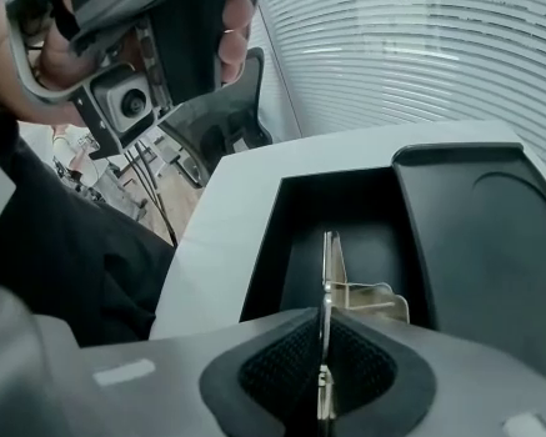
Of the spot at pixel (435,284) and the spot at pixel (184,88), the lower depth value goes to the spot at pixel (435,284).
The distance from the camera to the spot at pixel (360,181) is 0.171 meters.
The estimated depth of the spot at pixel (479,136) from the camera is 0.179 meters.
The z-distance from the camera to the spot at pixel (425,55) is 0.250 meters.
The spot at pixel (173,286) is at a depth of 0.254 meters.
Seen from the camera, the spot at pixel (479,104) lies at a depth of 0.213 meters.
